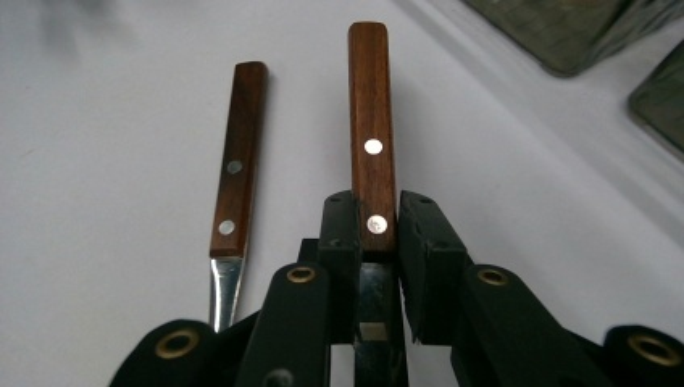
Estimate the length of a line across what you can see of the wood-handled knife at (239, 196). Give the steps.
Actual span: about 1.3 cm
Endpoints: (218, 194), (252, 198)
Span in the image = sqrt((252 - 218)^2 + (198 - 194)^2) = 34 px
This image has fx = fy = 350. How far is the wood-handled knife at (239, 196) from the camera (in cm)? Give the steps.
Depth = focal length * actual span / span in the image = 350 * 1.3 / 34 = 13.4 cm
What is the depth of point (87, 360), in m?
0.121
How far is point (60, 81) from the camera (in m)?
0.190
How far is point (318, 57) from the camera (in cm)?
18.1
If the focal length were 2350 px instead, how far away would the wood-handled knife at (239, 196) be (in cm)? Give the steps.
Depth = focal length * actual span / span in the image = 2350 * 1.3 / 34 = 89.9 cm
